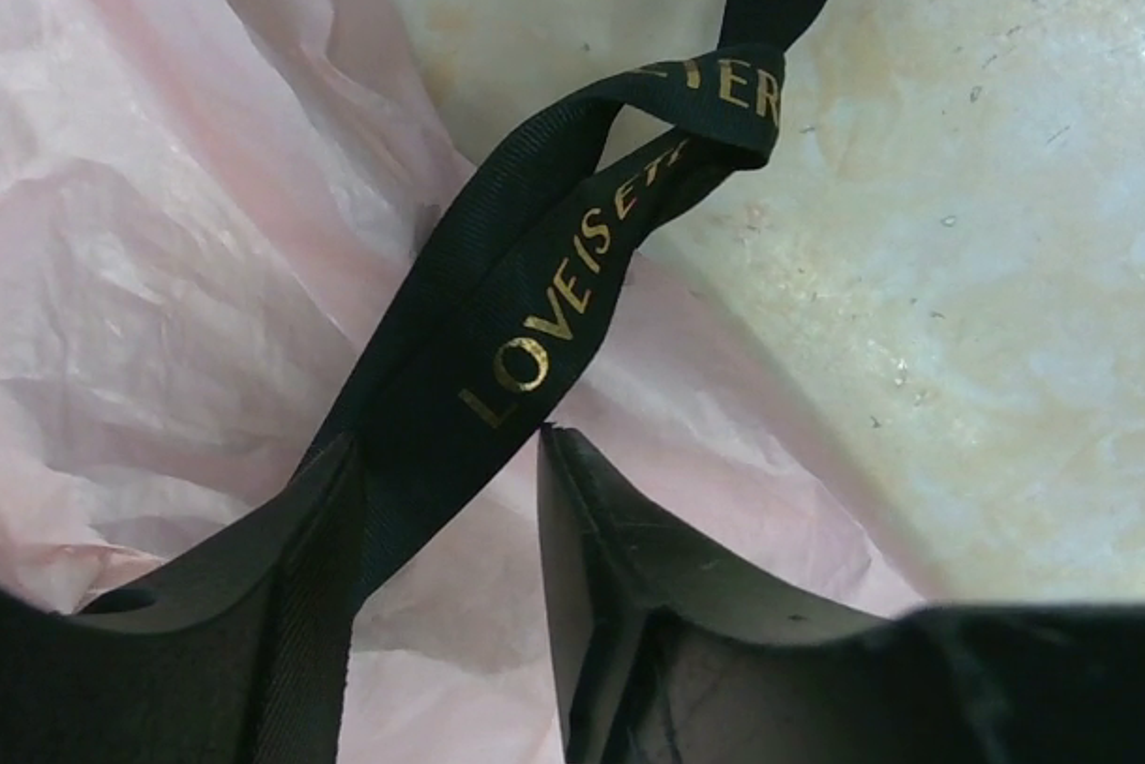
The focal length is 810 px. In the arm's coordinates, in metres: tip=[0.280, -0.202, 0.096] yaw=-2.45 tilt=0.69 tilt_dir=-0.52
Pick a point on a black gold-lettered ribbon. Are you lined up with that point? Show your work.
Black gold-lettered ribbon: at (483, 348)
Spot straight below the gripper: (460, 448)
Gap right in the picture ≈ 0.005 m
Gap up in the picture ≈ 0.020 m
Picture right, in the arm's axes = (cos(yaw), sin(yaw)) = (cos(-2.45), sin(-2.45)) = (-0.770, -0.638)
Picture up, in the arm's axes = (-sin(yaw), cos(yaw)) = (0.638, -0.770)
Move = gap right × picture right + gap up × picture up = 0.005 × (-0.770, -0.638) + 0.020 × (0.638, -0.770) = (0.009, -0.019) m
Target = tip + move = (0.280, -0.202) + (0.009, -0.019) = (0.289, -0.221) m
Distance to move = √(0.009² + (-0.019)²) = 0.021 m
Lined up (within 0.02 m)? 0.021 ≥ 0.02, so no
